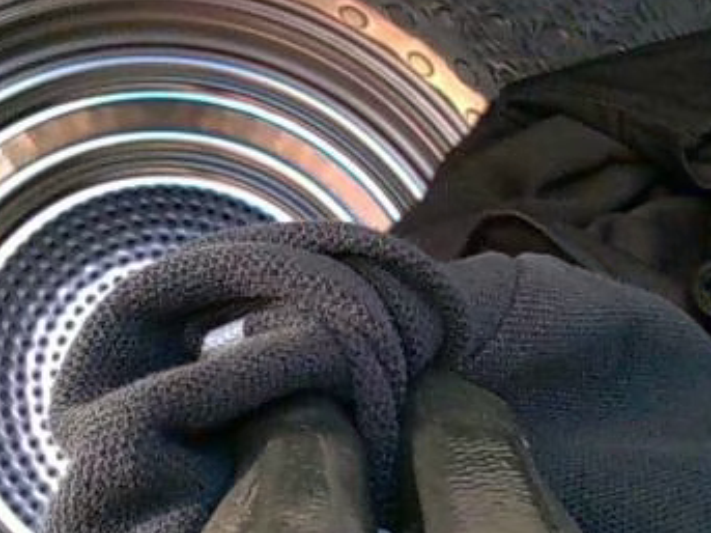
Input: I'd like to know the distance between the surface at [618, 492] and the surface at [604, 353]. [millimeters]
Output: 18 millimeters.
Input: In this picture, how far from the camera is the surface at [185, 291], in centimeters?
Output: 8.5 centimeters.
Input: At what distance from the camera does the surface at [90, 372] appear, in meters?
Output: 0.085 meters.
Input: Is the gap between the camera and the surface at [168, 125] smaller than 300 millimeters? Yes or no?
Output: No.
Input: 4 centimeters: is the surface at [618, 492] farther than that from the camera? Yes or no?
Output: Yes.
